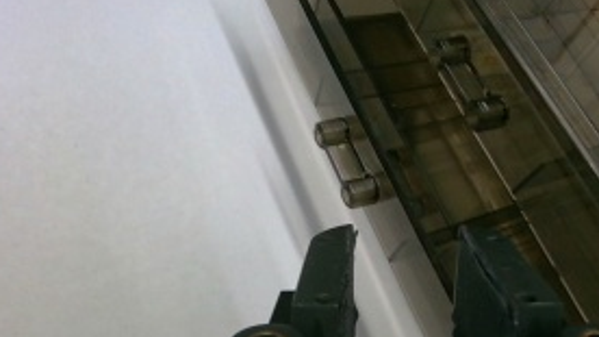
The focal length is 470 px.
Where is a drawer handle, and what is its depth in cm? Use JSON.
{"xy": [482, 107], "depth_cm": 14.6}
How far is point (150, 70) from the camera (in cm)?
22.3
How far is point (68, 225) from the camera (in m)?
0.183
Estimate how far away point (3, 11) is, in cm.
21.5
